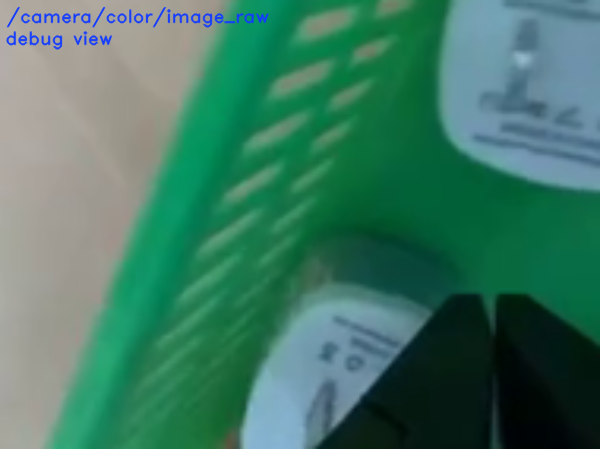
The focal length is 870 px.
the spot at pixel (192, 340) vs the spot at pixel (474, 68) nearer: The spot at pixel (474, 68)
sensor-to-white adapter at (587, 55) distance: 9 centimetres
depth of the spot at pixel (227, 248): 11 centimetres
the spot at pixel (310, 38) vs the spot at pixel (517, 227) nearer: The spot at pixel (310, 38)
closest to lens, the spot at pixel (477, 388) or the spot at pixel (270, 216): The spot at pixel (477, 388)
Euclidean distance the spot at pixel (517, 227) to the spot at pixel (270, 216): 4 centimetres
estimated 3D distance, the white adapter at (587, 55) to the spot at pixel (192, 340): 6 centimetres
